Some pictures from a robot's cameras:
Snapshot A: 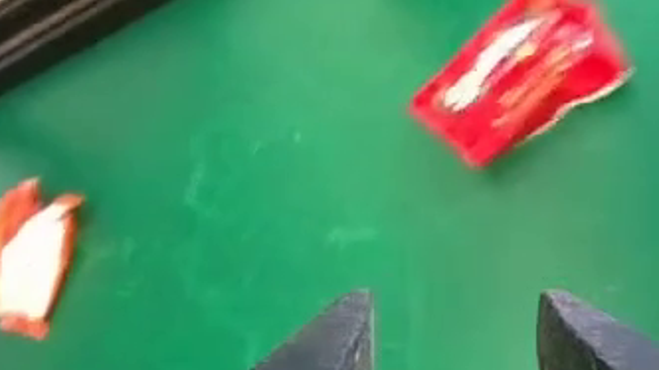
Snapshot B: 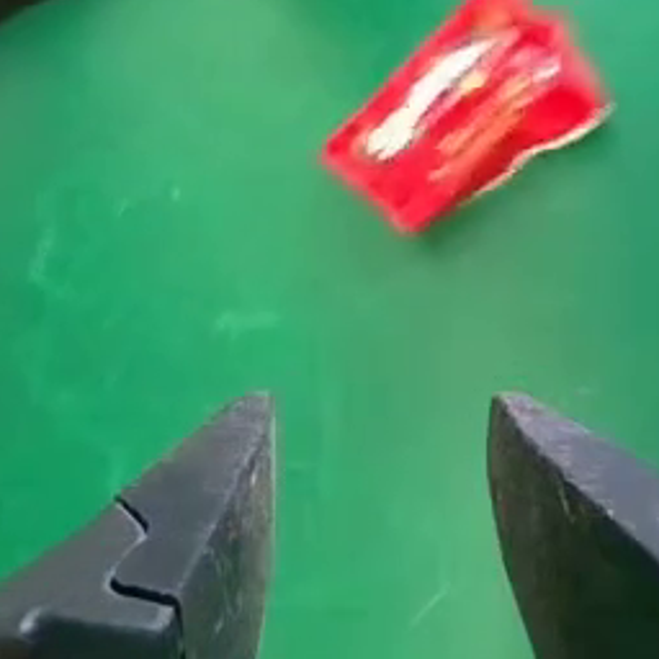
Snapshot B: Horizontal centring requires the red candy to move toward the left.
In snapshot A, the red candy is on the right.
